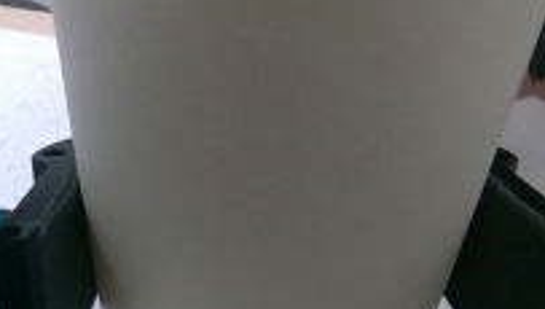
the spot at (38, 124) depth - 32.6 cm
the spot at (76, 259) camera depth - 8.5 cm
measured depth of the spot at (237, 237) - 6.8 cm
